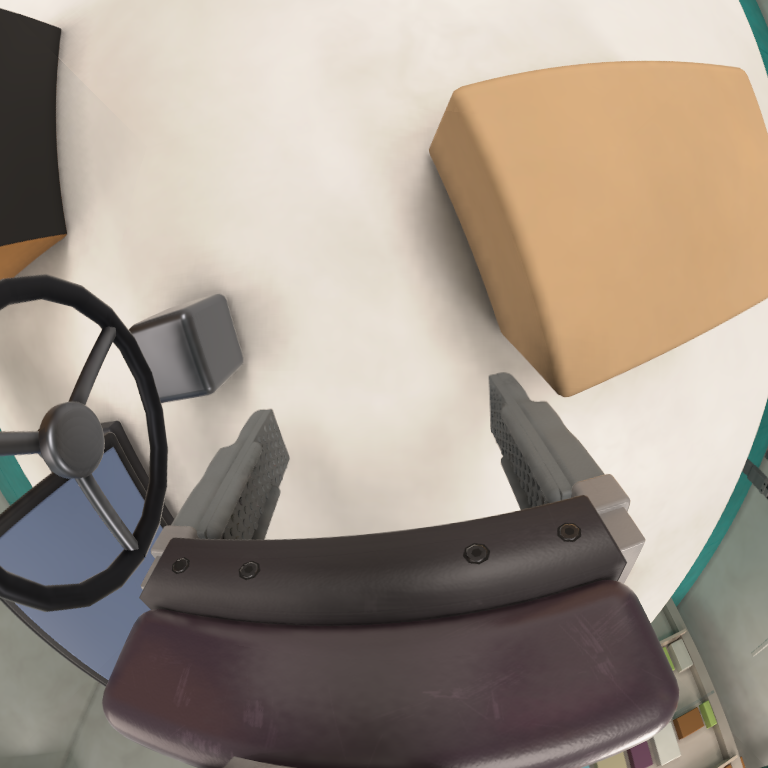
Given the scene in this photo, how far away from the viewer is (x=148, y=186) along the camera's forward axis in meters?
0.167

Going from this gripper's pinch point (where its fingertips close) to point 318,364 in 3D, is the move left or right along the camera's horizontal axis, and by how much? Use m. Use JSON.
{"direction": "left", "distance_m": 0.041}

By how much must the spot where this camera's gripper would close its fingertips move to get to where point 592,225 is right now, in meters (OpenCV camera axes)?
(0.071, -0.069, -0.057)

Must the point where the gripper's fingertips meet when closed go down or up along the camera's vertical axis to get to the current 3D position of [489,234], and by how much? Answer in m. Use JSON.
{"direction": "up", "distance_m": 0.076}

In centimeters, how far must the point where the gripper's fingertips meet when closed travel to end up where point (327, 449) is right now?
10.4

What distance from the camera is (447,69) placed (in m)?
0.139

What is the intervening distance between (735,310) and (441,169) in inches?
6.33

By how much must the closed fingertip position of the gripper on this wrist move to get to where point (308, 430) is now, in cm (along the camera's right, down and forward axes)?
(-5.2, 1.6, 8.5)

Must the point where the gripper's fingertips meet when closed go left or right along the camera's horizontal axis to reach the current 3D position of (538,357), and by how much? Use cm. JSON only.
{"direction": "right", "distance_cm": 6.4}

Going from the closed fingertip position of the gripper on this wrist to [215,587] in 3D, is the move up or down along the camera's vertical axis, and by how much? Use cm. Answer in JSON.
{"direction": "down", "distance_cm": 2.4}

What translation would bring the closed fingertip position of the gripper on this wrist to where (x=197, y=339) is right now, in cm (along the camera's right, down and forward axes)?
(-9.6, -3.9, 1.0)

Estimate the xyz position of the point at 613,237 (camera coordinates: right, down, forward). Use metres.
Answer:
(0.080, -0.051, 0.096)

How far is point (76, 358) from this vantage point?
0.721 ft

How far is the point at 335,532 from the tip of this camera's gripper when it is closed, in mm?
175

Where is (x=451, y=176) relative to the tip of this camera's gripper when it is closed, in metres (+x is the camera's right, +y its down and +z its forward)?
(0.032, -0.112, -0.012)

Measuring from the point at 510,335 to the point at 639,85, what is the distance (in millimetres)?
137

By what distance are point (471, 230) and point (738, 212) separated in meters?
0.134

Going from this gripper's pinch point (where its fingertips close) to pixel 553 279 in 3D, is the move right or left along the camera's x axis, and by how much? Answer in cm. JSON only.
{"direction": "right", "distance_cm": 5.7}

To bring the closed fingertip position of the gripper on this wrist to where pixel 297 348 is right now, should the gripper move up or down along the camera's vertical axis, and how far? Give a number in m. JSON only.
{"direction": "up", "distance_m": 0.038}

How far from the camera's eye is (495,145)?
3.43 inches
